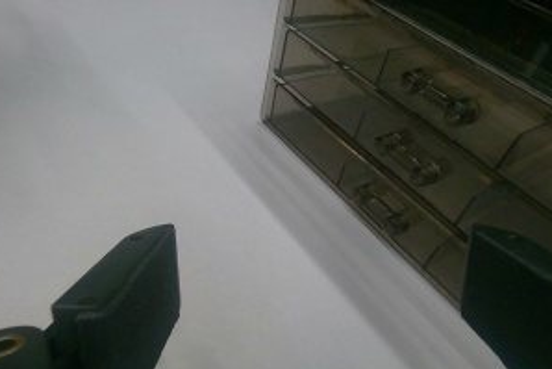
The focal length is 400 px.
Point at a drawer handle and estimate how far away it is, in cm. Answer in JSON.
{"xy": [462, 108], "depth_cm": 16.3}
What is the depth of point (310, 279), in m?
0.199
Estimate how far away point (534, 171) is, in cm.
15.4
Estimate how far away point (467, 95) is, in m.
0.165
